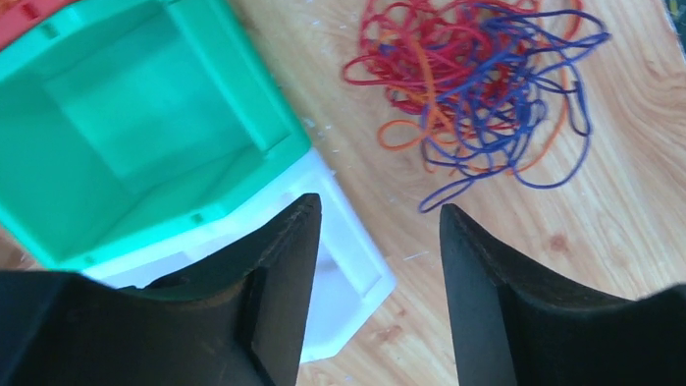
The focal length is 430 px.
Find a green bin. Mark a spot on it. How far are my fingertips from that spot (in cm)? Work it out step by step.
Where the fingertips would meet: pixel (379, 207), depth ≈ 14.9 cm
Green bin: pixel (130, 128), depth ≈ 30.2 cm
Ahead = object depth − fingertip depth = 30.2 − 14.9 = 15.3 cm
Right of the fingertips ≈ -18.0 cm
Down from the fingertips ≈ -3.8 cm
Distance = √(ahead² + right² + down²) = √(15.3² + (-18.0)² + (-3.8)²) = 23.9 cm
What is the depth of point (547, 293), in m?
0.072
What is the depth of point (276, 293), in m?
0.092
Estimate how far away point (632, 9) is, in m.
0.228
